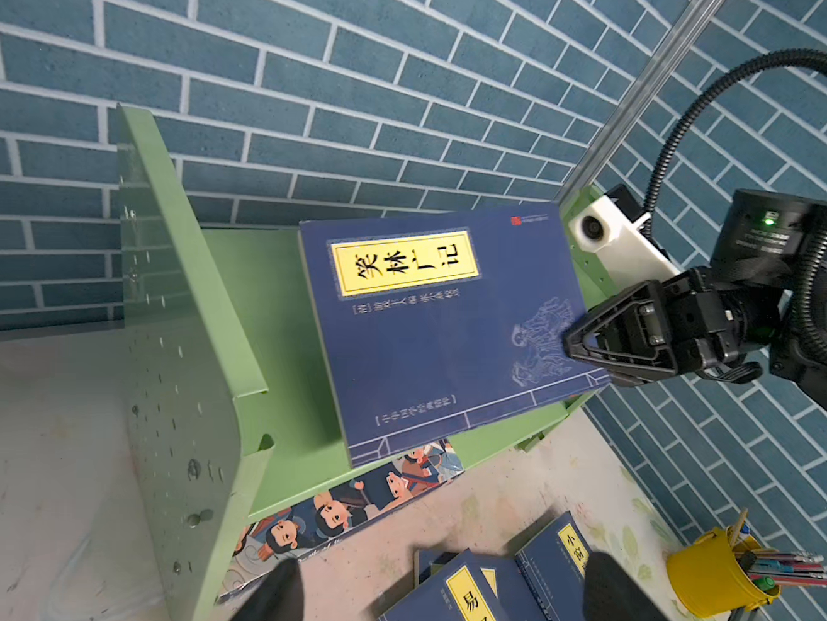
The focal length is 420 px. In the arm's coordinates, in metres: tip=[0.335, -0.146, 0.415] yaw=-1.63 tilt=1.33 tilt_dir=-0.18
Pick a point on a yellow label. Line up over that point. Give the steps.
Yellow label: pixel (405, 263)
Going straight down, the gripper lands: below the image
Error right in the image ≈ 0.002 m
Error up in the image ≈ 0.182 m
Image right, in the arm's axes = (cos(yaw), sin(yaw)) = (cos(-1.63), sin(-1.63)) = (-0.059, -0.998)
Image up, in the arm's axes = (-sin(yaw), cos(yaw)) = (0.998, -0.059)
Move = error right × image right + error up × image up = 0.002 × (-0.059, -0.998) + 0.182 × (0.998, -0.059) = (0.182, -0.013) m
Target = tip + move = (0.335, -0.146) + (0.182, -0.013) = (0.517, -0.159) m
Length of the move = √(0.182² + (-0.013)²) = 0.182 m
Lined up before the move (within 0.02 m)? 0.182 ≥ 0.02, so no
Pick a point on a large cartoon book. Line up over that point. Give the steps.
Large cartoon book: pixel (352, 504)
Going straight down, the gripper lands: below the image
Error right in the image ≈ 0.045 m
Error up in the image ≈ 0.140 m
Image right, in the arm's axes = (cos(yaw), sin(yaw)) = (cos(-1.63), sin(-1.63)) = (-0.059, -0.998)
Image up, in the arm's axes = (-sin(yaw), cos(yaw)) = (0.998, -0.059)
Move = error right × image right + error up × image up = 0.045 × (-0.059, -0.998) + 0.140 × (0.998, -0.059) = (0.137, -0.053) m
Target = tip + move = (0.335, -0.146) + (0.137, -0.053) = (0.472, -0.199) m
Length of the move = √(0.137² + (-0.053)²) = 0.147 m
Lined up before the move (within 0.02 m)? 0.147 ≥ 0.02, so no
